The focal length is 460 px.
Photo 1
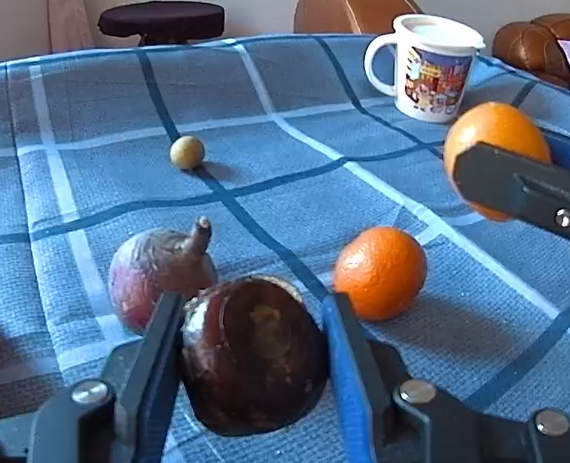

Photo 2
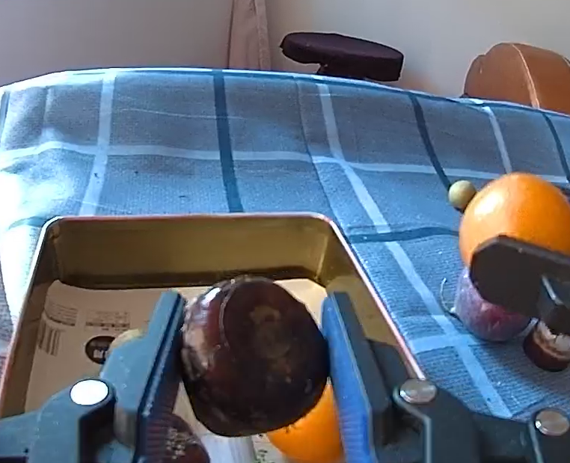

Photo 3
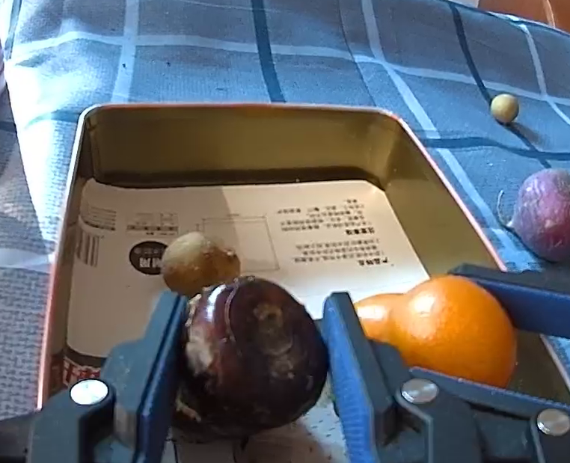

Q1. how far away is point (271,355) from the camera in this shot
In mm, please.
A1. 102 millimeters

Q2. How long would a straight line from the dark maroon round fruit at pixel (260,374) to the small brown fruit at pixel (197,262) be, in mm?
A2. 70 millimeters

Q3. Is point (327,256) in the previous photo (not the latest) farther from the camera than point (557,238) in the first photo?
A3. no

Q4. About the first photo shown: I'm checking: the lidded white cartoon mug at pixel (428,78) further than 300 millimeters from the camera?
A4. yes

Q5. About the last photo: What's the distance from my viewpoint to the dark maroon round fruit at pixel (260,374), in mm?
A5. 98 millimeters

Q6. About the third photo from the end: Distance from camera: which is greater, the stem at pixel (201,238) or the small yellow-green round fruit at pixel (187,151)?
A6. the small yellow-green round fruit

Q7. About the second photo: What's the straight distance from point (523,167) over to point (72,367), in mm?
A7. 487 millimeters

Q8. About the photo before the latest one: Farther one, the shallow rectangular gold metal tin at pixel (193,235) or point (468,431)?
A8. the shallow rectangular gold metal tin at pixel (193,235)

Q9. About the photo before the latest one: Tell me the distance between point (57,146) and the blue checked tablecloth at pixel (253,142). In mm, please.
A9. 169 millimeters

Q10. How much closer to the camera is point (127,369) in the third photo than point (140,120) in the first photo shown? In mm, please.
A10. 284 millimeters

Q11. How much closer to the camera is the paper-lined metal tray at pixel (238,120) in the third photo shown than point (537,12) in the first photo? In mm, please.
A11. 2098 millimeters

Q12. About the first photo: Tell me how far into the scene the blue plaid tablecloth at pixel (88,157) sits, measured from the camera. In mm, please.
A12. 325 millimeters

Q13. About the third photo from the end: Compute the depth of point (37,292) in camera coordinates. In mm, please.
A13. 215 millimeters

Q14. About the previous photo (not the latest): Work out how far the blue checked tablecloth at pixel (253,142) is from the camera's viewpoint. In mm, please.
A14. 392 millimeters

